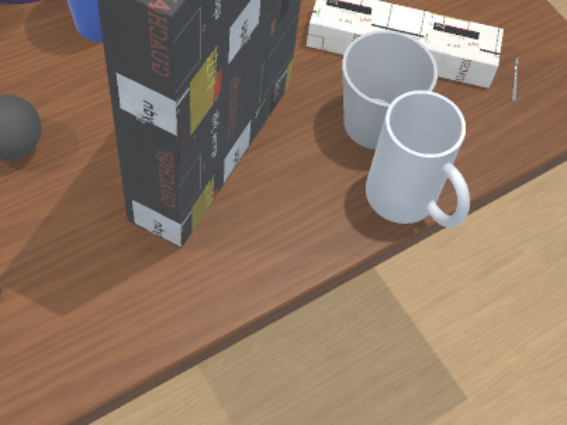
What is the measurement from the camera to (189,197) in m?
0.760

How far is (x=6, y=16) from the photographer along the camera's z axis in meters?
0.918

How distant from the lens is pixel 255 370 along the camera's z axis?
4.981 ft

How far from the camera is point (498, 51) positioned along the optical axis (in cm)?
89.5

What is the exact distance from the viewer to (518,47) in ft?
3.107

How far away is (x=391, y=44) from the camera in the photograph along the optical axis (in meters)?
0.843

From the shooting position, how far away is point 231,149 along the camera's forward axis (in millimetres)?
812

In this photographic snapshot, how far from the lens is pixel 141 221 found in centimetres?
80.6
